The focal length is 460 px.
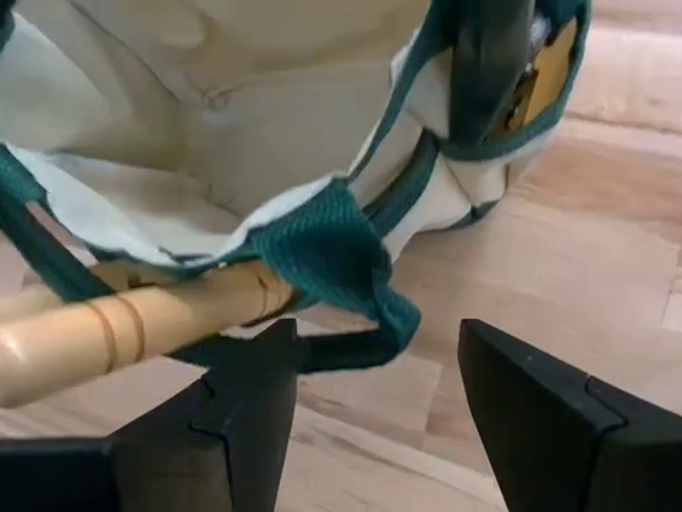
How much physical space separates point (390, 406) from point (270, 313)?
0.121m

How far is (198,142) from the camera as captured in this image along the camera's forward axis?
0.279m

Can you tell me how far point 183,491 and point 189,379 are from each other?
240 millimetres

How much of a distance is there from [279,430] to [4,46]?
15.0 centimetres

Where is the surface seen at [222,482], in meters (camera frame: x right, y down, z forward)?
(-0.014, 0.028, 0.056)

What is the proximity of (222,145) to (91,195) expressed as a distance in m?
0.147

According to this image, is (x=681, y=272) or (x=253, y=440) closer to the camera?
(x=253, y=440)

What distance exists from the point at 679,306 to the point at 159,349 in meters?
0.215

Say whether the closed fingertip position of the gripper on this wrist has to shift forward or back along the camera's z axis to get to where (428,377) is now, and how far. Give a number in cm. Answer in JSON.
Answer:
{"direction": "forward", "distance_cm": 12.1}

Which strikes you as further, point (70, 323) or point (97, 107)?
point (97, 107)

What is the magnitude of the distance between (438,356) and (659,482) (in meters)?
0.183

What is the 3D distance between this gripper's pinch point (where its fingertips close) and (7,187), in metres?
0.108

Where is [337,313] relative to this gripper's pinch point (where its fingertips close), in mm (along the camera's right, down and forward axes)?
(-13, 12, 138)

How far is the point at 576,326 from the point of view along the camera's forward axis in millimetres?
213

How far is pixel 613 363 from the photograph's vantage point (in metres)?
0.207

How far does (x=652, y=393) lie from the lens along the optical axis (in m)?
0.202

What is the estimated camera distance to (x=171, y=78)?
0.237 m

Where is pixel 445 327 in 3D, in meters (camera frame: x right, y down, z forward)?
(0.052, 0.036, 0.230)

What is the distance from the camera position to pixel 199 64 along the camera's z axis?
0.773ft

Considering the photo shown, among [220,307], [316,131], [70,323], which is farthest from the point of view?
[316,131]

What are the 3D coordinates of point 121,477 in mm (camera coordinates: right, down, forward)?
(-17, 17, 35)

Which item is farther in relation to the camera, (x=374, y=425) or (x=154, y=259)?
(x=374, y=425)

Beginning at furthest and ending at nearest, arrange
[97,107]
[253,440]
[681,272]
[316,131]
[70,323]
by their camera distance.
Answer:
[316,131] → [681,272] → [97,107] → [70,323] → [253,440]

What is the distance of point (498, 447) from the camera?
8.6 centimetres

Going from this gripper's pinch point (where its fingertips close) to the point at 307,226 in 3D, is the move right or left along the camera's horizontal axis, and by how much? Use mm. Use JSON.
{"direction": "left", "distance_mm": 18}

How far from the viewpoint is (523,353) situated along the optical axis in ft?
0.277

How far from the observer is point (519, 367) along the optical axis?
0.254ft
